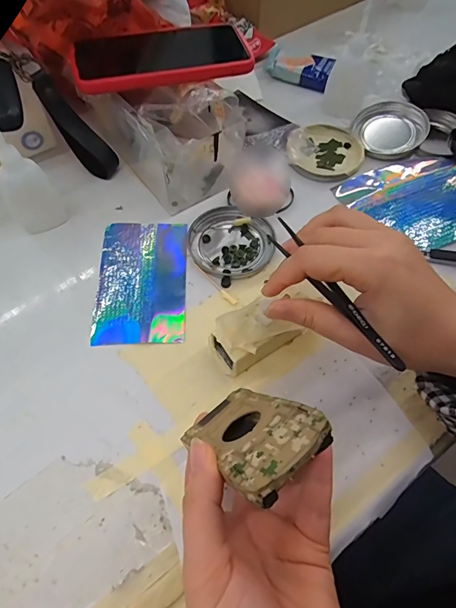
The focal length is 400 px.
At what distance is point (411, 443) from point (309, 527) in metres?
0.124

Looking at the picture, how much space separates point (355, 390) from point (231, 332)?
10.7 cm

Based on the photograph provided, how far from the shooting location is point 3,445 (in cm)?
27.9

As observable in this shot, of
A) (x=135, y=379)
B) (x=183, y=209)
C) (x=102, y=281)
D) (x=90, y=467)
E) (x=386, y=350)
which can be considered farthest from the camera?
(x=183, y=209)

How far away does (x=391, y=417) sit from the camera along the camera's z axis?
29.1cm

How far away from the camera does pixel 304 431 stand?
0.176 metres

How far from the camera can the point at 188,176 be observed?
37.5 centimetres

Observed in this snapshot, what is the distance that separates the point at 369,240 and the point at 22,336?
275 millimetres

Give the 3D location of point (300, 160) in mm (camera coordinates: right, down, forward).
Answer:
(76, -151, 418)

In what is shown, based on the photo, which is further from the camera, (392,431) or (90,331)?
(90,331)

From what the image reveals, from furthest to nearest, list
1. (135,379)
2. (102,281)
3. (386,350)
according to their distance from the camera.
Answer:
1. (102,281)
2. (135,379)
3. (386,350)

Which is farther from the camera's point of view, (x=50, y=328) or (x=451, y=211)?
(x=451, y=211)

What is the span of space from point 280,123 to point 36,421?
390 mm

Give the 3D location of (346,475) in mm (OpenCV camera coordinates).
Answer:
(81, 117, 271)

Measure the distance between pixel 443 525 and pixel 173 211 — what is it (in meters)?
0.422

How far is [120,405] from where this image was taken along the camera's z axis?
294 mm

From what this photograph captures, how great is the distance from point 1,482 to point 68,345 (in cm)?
10.4

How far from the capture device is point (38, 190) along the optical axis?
343mm

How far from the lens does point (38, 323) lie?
32.9 centimetres

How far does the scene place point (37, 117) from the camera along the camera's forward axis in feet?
1.306

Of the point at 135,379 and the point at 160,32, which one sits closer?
the point at 135,379

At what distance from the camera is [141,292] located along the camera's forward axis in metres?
0.339

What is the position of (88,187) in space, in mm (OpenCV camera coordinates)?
(-144, -121, 410)
